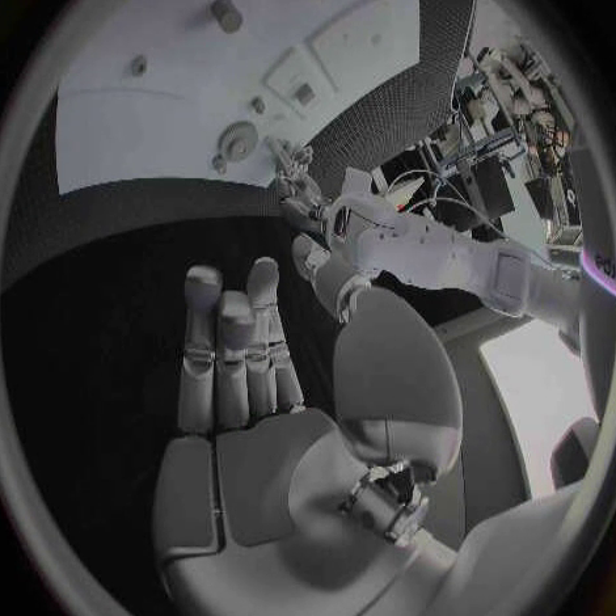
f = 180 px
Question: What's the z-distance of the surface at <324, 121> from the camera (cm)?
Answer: 24.4 centimetres

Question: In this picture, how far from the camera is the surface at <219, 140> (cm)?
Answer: 18.0 centimetres

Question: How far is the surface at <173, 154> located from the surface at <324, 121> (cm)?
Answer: 24.6 centimetres

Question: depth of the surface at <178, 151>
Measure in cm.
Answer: 15.0 centimetres

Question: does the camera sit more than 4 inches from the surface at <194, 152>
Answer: Yes

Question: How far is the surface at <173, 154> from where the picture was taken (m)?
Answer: 0.148 metres

